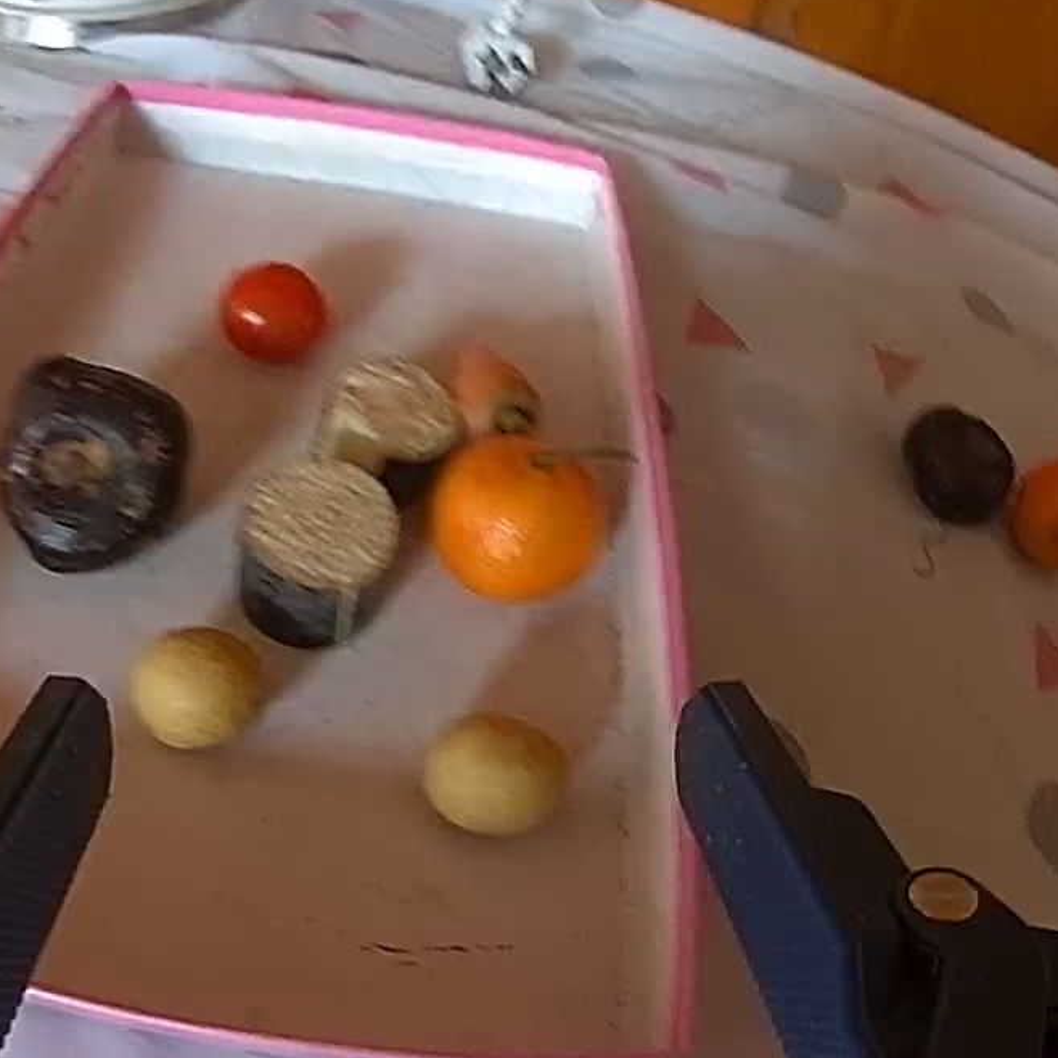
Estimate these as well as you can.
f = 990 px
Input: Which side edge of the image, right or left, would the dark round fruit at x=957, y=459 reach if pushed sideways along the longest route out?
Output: left
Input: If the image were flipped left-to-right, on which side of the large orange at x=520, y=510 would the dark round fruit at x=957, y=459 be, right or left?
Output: left
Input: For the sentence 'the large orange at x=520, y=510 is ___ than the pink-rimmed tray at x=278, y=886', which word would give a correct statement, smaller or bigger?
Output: smaller
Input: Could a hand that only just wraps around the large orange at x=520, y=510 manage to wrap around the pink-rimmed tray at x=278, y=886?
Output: no
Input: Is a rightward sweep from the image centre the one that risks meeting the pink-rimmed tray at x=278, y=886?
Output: no
